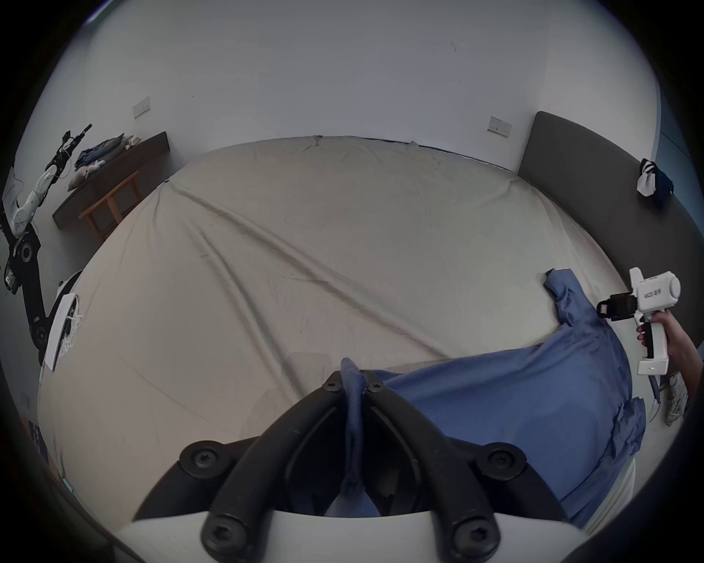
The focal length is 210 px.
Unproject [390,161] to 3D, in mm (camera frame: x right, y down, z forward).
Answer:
(137, -431, 659)

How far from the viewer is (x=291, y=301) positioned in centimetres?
25.5

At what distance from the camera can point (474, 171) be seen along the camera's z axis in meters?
0.727

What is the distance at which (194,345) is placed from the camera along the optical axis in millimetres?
202

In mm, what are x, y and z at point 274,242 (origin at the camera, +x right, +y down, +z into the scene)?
(-130, -66, 327)

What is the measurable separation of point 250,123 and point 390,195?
0.961 meters

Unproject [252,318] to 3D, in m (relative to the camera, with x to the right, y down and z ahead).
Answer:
(-0.122, 0.044, 0.234)

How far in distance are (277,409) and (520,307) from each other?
366 mm

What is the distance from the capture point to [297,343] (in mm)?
218

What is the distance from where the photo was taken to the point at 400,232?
1.199 feet

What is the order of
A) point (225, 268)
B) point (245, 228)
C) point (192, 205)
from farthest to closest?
point (192, 205)
point (245, 228)
point (225, 268)

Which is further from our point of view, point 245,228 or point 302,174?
point 302,174

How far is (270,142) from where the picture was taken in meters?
0.847

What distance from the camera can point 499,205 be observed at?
51.4 cm

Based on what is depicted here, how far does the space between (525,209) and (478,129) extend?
28.20 inches

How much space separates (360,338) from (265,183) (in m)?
0.489

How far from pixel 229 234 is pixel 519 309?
518 mm

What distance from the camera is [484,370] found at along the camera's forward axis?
0.608 feet

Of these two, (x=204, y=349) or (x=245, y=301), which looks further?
(x=245, y=301)

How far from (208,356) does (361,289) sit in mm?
211

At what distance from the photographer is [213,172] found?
589 mm

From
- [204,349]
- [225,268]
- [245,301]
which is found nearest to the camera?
[204,349]

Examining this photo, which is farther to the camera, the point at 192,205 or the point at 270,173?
the point at 270,173
